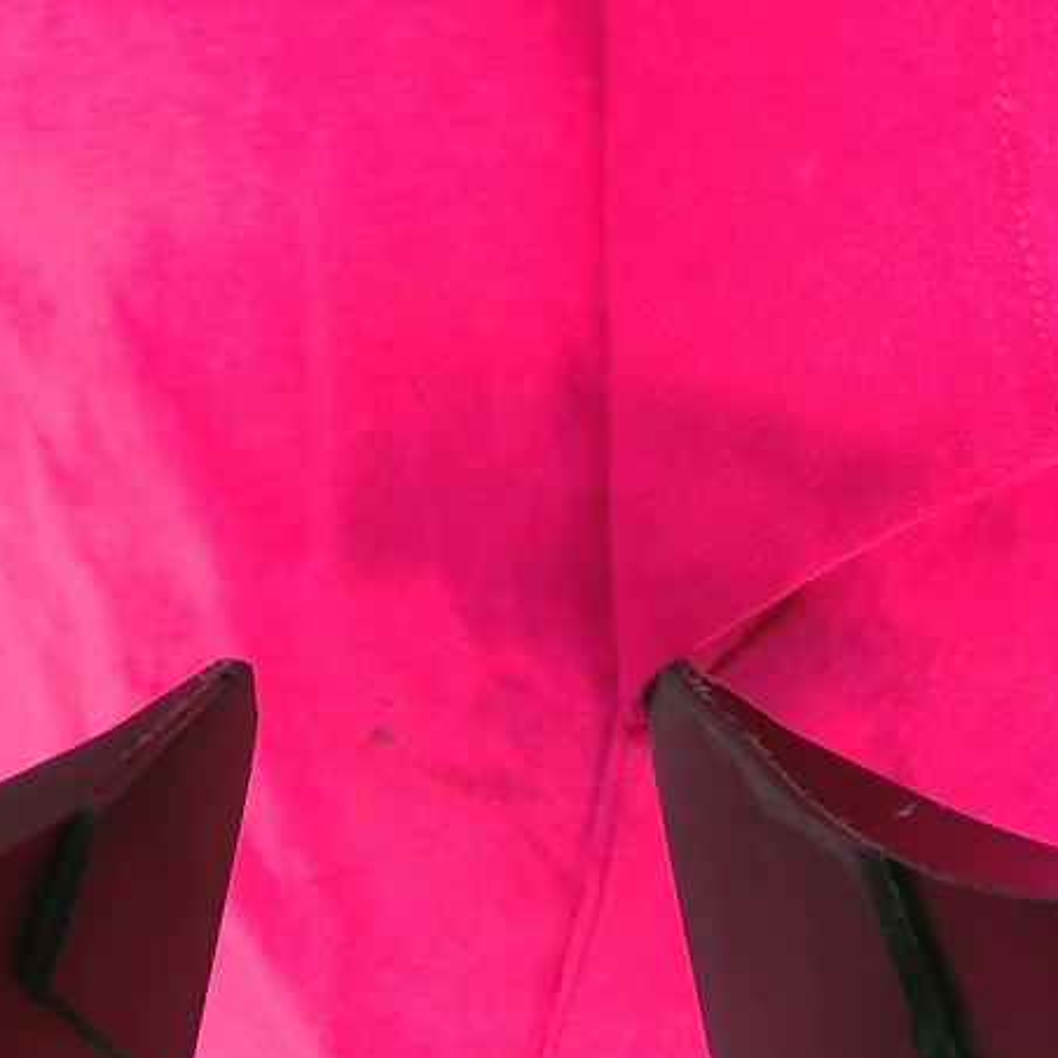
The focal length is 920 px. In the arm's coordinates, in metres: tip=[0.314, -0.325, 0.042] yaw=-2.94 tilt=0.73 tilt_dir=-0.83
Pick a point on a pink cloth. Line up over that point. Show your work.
Pink cloth: pixel (459, 363)
Spot straight below the gripper: (492, 645)
Offset right in the image ~ -0.005 m
Offset up in the image ~ 0.050 m
Image right, in the arm's axes = (cos(yaw), sin(yaw)) = (cos(-2.94), sin(-2.94)) = (-0.980, -0.200)
Image up, in the arm's axes = (-sin(yaw), cos(yaw)) = (0.200, -0.980)
Move = offset right * image right + offset up * image up = -0.005 * (-0.980, -0.200) + 0.050 * (0.200, -0.980) = (0.015, -0.048) m
New position = tip + move = (0.314, -0.325) + (0.015, -0.048) = (0.329, -0.373) m
Length of the move = sqrt(0.015**2 + (-0.048)**2) = 0.050 m
Lined up to begin with (within 0.02 m)? 0.050 >= 0.02, so no
